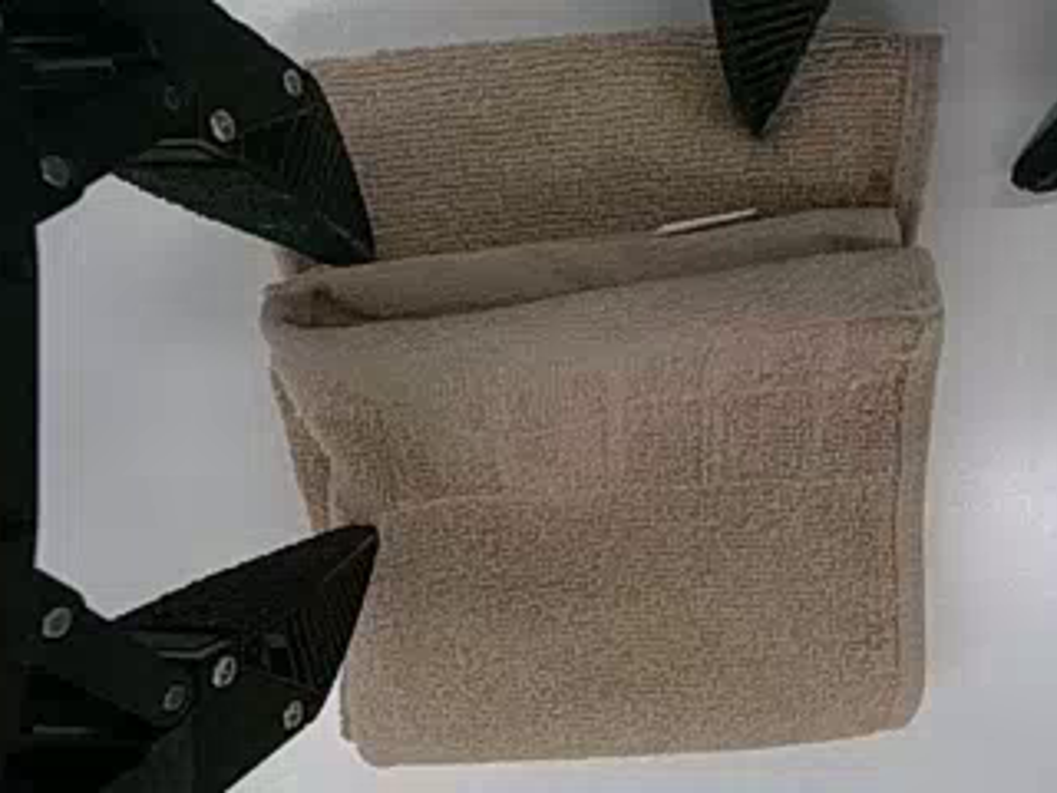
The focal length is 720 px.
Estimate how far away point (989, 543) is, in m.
0.266
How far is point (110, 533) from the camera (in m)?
0.263
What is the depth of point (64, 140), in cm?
10.2
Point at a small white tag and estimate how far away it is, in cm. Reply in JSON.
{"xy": [698, 223], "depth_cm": 20.6}
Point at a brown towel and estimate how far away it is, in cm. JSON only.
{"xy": [609, 417], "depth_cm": 19.7}
